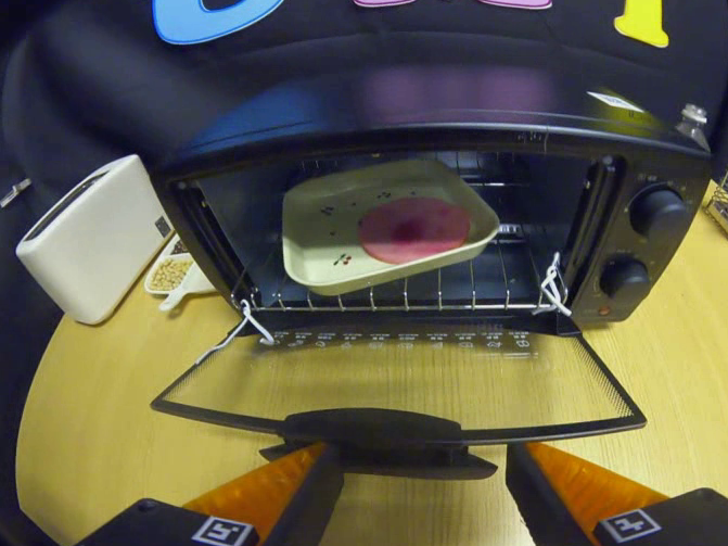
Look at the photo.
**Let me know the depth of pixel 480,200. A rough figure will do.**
The camera is 26cm from pixel 480,200.

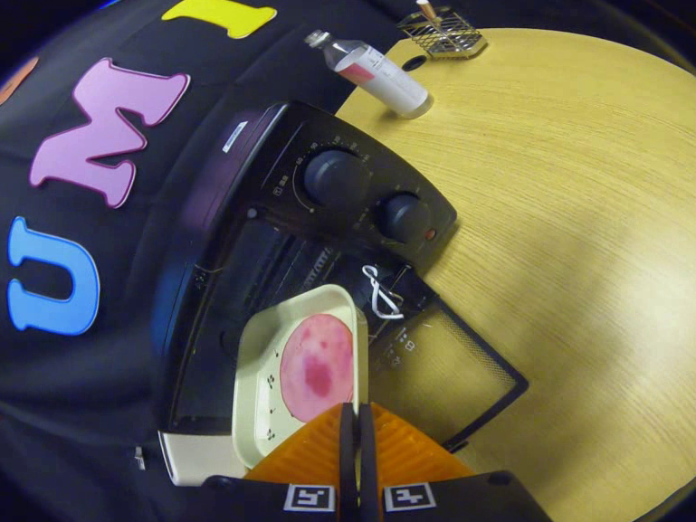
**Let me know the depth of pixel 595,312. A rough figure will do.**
The camera is 15cm from pixel 595,312.

